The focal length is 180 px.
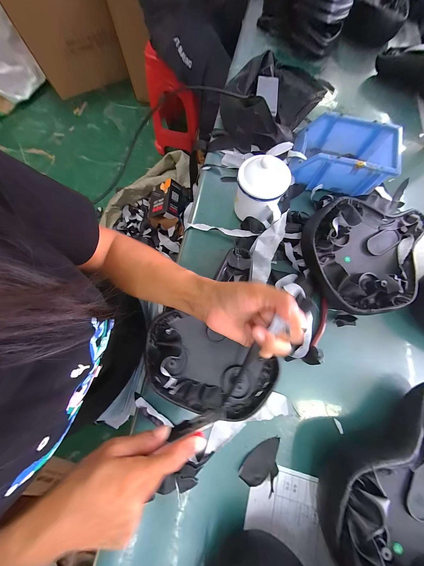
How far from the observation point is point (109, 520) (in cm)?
15.9

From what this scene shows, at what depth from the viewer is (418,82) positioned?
496 mm

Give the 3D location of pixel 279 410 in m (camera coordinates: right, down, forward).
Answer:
(0.104, 0.193, 0.285)

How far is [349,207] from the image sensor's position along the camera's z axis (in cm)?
28.5

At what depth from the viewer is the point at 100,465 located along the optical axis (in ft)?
0.565

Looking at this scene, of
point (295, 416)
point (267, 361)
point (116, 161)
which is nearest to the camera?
point (267, 361)

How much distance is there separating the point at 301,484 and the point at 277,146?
1.910 ft

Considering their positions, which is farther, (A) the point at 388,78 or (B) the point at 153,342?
(A) the point at 388,78

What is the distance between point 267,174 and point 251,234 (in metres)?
0.100

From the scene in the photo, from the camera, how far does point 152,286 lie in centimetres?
24.8

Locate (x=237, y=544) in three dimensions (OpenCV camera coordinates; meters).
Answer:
(0.033, 0.335, 0.241)

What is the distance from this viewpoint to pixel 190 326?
0.271m

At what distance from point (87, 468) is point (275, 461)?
244 mm

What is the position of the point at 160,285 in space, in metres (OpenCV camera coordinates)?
(-0.067, 0.002, 0.243)

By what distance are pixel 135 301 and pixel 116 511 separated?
302 millimetres

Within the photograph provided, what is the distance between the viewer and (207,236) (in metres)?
0.373

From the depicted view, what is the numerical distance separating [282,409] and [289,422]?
19 mm

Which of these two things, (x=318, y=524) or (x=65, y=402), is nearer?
(x=65, y=402)

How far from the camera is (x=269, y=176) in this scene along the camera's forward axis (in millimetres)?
278

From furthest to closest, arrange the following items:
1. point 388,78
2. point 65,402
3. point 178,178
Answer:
point 178,178 > point 388,78 > point 65,402

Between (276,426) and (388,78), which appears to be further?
(388,78)

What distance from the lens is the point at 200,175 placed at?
1.416ft

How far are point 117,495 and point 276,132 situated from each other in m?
0.586
